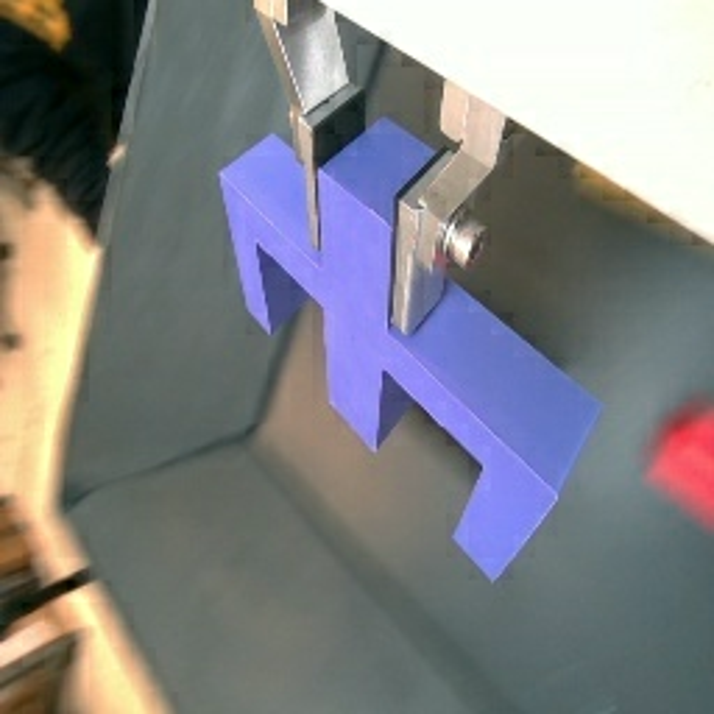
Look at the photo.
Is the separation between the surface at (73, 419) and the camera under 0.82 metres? yes
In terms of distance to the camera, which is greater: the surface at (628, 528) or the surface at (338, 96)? the surface at (628, 528)
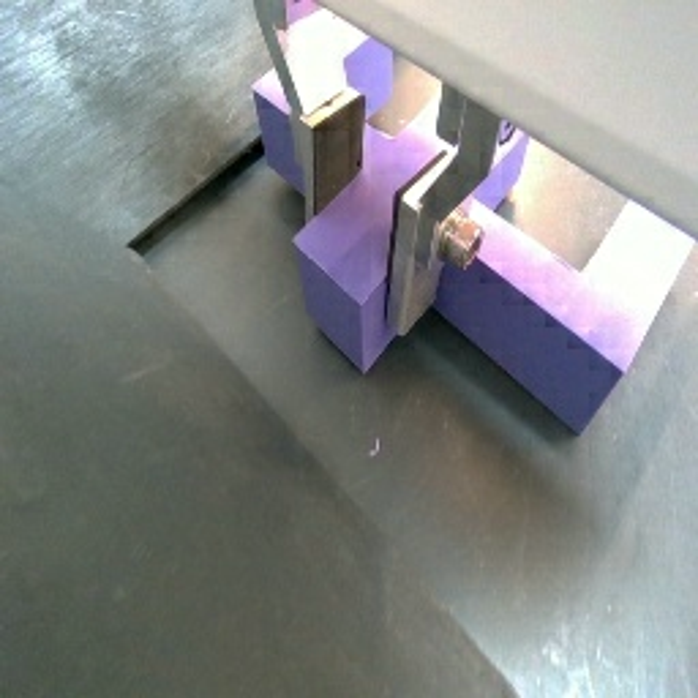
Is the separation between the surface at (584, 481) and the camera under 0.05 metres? no
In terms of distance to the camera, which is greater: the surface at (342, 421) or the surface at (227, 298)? the surface at (227, 298)
